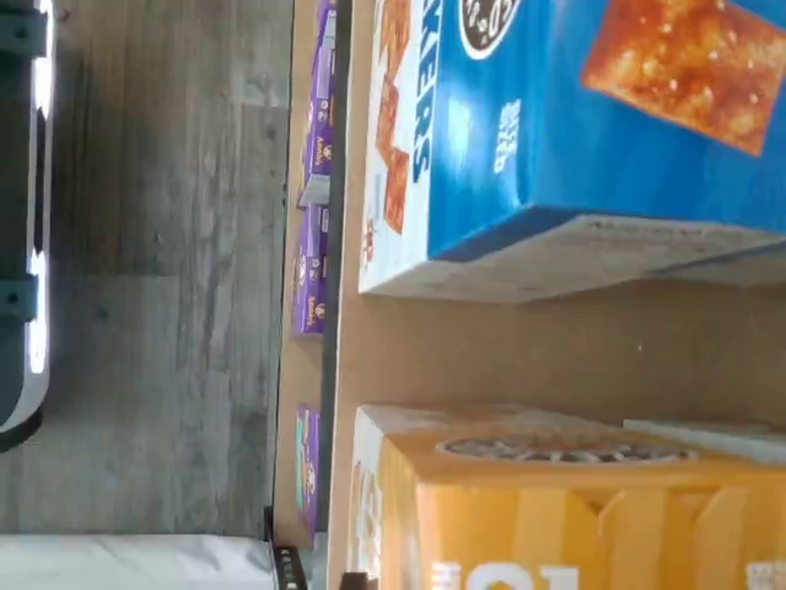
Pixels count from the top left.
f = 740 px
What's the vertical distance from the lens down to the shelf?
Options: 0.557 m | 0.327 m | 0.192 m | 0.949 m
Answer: 0.327 m
